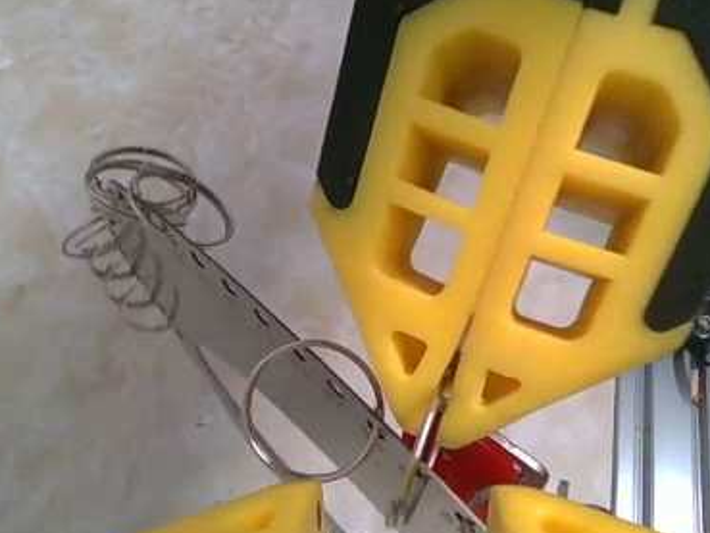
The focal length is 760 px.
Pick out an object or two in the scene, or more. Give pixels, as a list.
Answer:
- keyring [253, 410]
- red tag [485, 466]

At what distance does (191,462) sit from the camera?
0.401m

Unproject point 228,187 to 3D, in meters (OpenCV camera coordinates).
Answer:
(-0.085, -0.054, 0.520)

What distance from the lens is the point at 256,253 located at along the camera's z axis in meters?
0.483

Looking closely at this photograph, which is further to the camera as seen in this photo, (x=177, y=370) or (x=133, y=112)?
(x=133, y=112)

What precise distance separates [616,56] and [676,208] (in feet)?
0.062

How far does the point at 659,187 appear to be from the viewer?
8.5 cm

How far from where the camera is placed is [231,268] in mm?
477

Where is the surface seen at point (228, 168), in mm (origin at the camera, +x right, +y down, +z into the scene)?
(-87, -68, 530)

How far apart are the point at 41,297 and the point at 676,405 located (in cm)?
37.6

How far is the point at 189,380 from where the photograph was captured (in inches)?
16.98

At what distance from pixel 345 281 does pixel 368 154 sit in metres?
0.018

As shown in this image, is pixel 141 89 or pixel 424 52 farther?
pixel 141 89

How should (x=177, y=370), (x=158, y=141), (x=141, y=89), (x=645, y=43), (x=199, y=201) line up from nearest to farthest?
(x=645, y=43)
(x=177, y=370)
(x=199, y=201)
(x=158, y=141)
(x=141, y=89)

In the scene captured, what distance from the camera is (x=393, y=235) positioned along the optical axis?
0.342ft

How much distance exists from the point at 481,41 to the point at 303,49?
1.779 feet

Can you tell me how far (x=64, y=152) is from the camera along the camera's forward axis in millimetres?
549

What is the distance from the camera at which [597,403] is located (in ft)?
1.332
